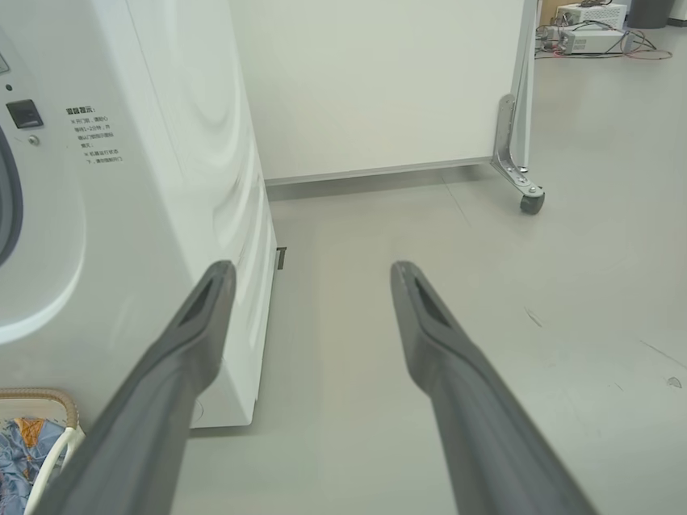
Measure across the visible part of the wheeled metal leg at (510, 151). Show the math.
Physical size ≈ 25.1 cm
Edges: (498, 112), (529, 213)
Apparent size = √((529 - 498)² + (213 - 112)²) = 106 px
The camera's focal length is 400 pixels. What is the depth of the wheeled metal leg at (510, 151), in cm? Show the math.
Distance = focal length · physical size / apparent size = 400 · 25.1 / 106 = 94.7 cm
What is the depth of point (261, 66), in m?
0.874
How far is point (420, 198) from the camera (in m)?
1.033
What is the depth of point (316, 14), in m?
0.811
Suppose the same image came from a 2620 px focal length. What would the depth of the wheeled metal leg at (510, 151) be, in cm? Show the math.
Distance = focal length · physical size / apparent size = 2620 · 25.1 / 106 = 620.4 cm
